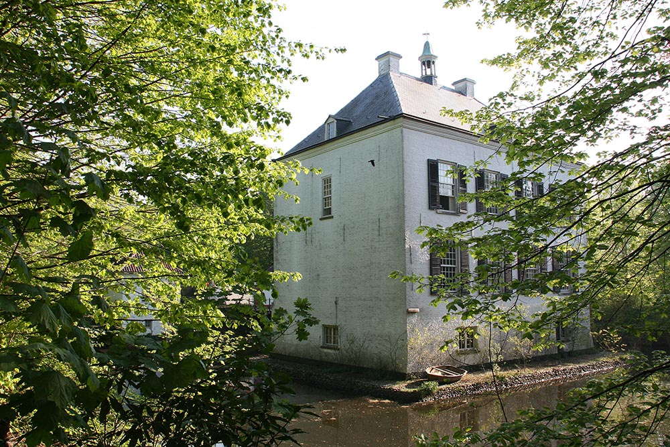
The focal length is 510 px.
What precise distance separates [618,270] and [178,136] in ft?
14.7

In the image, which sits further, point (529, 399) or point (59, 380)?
point (529, 399)

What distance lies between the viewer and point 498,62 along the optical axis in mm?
5953

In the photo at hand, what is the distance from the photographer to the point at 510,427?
3994mm

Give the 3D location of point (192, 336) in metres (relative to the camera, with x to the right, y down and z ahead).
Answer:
(-0.69, 0.55, 2.44)

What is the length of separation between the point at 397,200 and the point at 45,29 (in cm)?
1339

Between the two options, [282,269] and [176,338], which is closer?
[176,338]

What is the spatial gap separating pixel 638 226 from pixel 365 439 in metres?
7.37

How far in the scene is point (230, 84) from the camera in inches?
203

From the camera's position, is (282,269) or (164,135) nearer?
(164,135)

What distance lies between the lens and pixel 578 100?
4.56 m

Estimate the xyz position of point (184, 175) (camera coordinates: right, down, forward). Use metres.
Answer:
(-1.35, -0.43, 4.54)

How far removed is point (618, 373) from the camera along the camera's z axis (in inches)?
197

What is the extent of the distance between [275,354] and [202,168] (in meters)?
17.0

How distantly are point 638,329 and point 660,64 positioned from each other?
2.35m

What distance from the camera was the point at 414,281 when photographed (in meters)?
5.21

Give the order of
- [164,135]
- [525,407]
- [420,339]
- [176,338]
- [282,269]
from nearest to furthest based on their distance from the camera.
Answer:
[176,338]
[164,135]
[525,407]
[420,339]
[282,269]

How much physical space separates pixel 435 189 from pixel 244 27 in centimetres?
1224

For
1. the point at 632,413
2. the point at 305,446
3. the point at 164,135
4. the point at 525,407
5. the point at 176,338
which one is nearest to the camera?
the point at 176,338

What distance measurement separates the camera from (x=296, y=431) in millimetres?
2686

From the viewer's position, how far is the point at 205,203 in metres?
4.62

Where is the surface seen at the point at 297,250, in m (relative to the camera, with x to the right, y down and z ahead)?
(-1.51, 1.07, 20.11)

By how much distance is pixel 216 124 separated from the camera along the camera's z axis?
5250 mm
